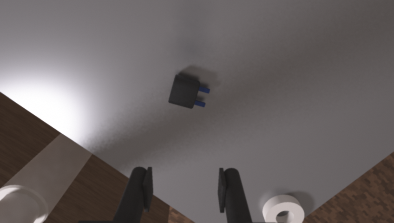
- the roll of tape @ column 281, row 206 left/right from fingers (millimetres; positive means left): -153
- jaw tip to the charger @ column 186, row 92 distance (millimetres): 212
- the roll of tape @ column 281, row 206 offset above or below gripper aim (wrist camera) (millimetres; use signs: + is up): -222
